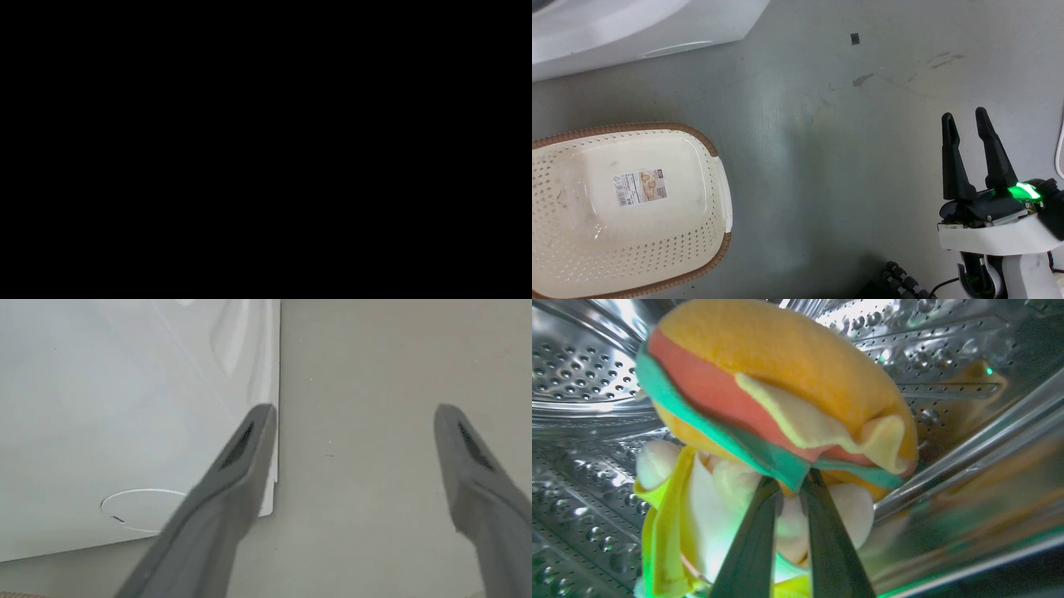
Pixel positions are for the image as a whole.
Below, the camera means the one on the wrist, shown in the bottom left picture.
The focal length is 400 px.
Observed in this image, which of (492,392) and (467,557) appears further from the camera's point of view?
(492,392)

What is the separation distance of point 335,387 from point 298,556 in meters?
0.27

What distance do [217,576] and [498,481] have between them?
0.06m

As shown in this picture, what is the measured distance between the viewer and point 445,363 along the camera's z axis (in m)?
0.56

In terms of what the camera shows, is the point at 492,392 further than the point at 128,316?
Yes

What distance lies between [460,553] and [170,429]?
1.058 feet

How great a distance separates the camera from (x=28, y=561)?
2.085 ft

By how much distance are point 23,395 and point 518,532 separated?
0.34m

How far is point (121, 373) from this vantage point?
0.30 m

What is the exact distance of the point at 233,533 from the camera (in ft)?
0.28

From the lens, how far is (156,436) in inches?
14.45

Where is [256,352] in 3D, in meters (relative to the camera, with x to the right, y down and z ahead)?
(-0.014, -0.135, 0.560)

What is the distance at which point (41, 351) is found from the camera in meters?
0.29

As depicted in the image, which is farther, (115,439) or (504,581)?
(115,439)

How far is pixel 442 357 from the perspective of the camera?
0.57m

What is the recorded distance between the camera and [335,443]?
562 millimetres

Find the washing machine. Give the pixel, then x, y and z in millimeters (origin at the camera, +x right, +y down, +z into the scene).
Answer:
(33, 349), at (-153, -67, 288)

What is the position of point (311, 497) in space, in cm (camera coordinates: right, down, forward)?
(5.9, 6.3, 52.9)
